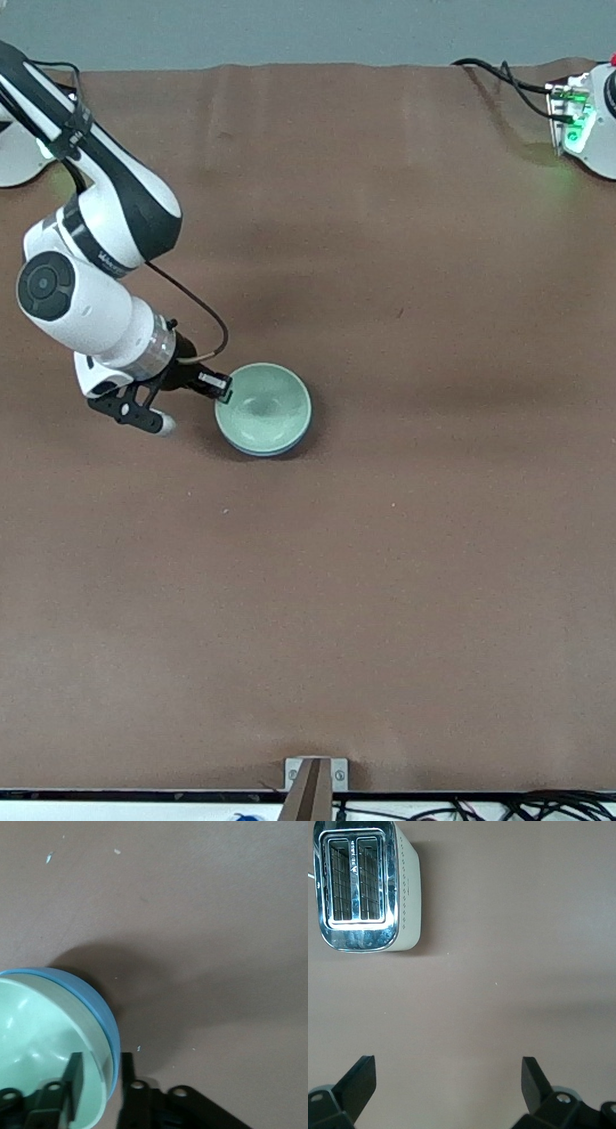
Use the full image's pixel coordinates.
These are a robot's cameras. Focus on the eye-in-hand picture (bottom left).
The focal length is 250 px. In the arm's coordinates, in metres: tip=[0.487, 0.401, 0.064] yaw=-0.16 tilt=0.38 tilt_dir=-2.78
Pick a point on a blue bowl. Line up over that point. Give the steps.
Blue bowl: at (94, 997)
Going straight down, the gripper lands at: (128, 1022)
Error right in the image ≈ -0.011 m
Error up in the image ≈ 0.040 m
Image right, in the arm's axes = (cos(yaw), sin(yaw)) = (cos(-0.16), sin(-0.16)) = (0.987, -0.159)
Image up, in the arm's axes = (-sin(yaw), cos(yaw)) = (0.159, 0.987)
Move = error right × image right + error up × image up = -0.011 × (0.987, -0.159) + 0.040 × (0.159, 0.987) = (-0.004, 0.041) m
Target = tip + move = (0.487, 0.401) + (-0.004, 0.041) = (0.483, 0.442) m
Length of the move = √((-0.004)² + 0.041²) = 0.041 m
Lined up to begin with (within 0.02 m)? 0.041 ≥ 0.02, so no
